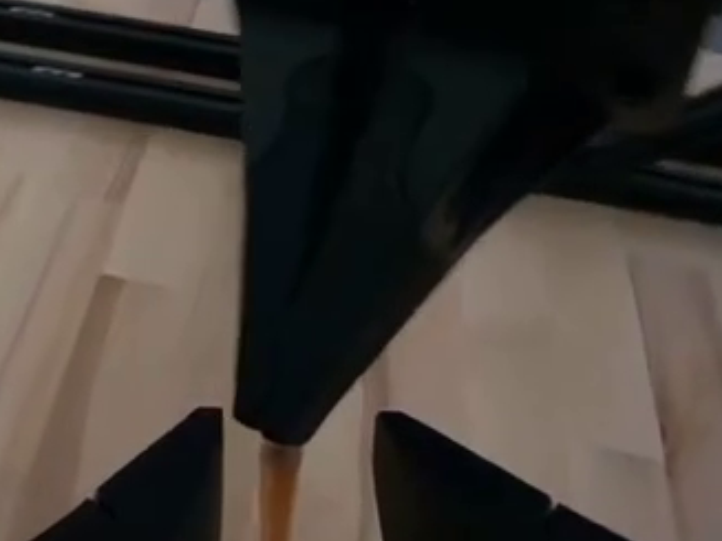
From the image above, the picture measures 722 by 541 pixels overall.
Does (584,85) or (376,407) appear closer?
(584,85)

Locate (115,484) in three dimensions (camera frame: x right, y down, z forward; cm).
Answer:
(-2.7, 2.3, 7.3)

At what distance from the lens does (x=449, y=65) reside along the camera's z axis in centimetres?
9.1

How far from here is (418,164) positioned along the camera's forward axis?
9.2 centimetres

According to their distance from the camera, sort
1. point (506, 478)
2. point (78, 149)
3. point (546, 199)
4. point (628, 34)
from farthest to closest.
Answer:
point (546, 199) → point (78, 149) → point (628, 34) → point (506, 478)

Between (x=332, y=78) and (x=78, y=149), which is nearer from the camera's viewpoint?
(x=332, y=78)

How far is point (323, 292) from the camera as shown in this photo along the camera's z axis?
0.10 metres

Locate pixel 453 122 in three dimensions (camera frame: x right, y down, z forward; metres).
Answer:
(0.011, -0.018, 0.091)

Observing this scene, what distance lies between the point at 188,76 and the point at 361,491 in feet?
0.93

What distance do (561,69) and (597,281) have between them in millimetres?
327

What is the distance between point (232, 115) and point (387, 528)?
34.5cm

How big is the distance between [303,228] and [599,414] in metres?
0.29

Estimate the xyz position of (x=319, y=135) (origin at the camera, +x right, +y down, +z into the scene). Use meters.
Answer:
(-0.006, -0.017, 0.095)

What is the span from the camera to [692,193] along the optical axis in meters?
0.45

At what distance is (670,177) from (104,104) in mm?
330

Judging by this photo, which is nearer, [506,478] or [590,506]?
[506,478]

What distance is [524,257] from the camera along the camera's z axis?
1.329 feet

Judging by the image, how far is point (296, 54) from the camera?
9.8 cm

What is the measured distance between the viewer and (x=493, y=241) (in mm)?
408

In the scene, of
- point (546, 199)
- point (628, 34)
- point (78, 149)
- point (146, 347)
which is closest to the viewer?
point (628, 34)

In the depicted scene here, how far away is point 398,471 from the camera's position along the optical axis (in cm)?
9.3

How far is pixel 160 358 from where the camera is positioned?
31.0 centimetres

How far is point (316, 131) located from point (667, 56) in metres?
0.05
